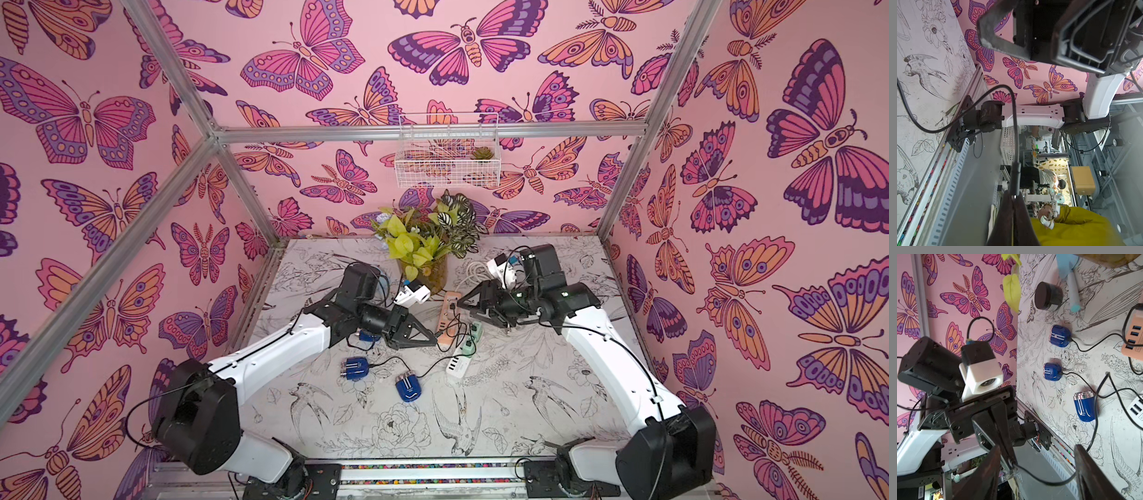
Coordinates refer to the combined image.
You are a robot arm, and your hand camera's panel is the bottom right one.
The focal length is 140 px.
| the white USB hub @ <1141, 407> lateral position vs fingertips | right by 18 centimetres |
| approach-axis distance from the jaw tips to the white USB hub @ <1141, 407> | 13 centimetres |
